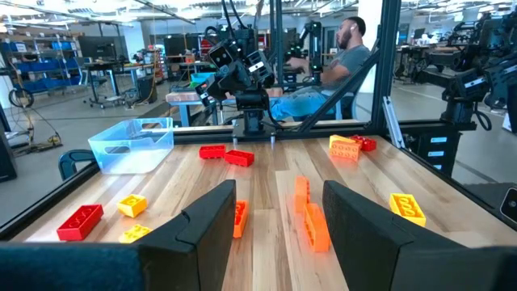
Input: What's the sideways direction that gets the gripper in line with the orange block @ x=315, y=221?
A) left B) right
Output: B
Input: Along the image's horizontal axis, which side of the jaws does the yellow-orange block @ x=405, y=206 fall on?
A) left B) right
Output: B
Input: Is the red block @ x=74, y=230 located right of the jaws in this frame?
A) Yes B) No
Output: B
